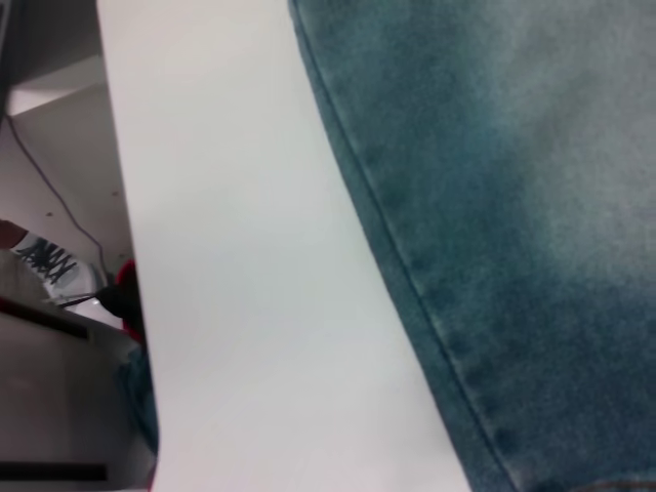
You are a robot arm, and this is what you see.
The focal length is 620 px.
(1) Of the two, pixel x=338, y=406 and pixel x=84, y=324, which is closest to the camera?
Solution: pixel x=338, y=406
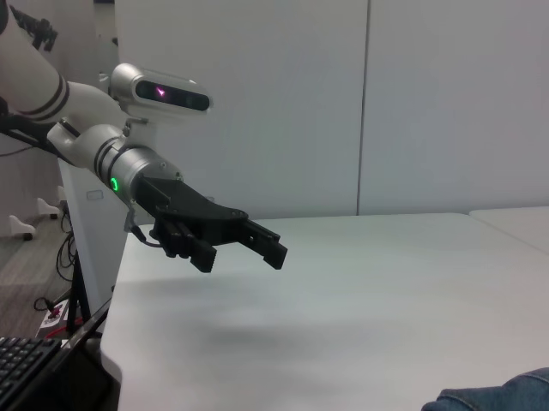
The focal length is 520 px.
(2) Of the two, pixel x=361, y=38 and pixel x=171, y=395, which is closest to the camera?
Solution: pixel x=171, y=395
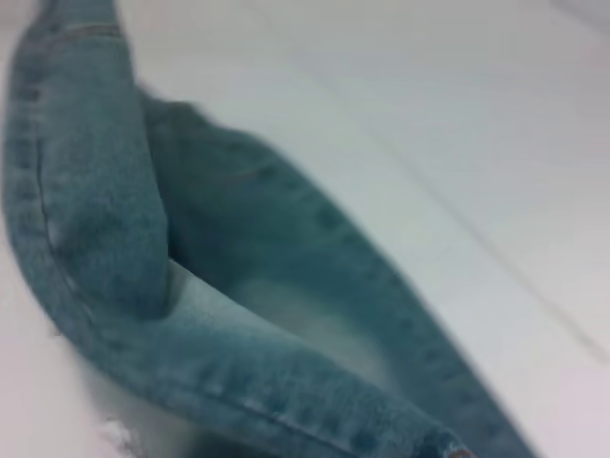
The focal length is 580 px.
(3) Of the two, pixel x=546, y=37 and pixel x=469, y=196, which is closest to the camera?
Solution: pixel x=469, y=196
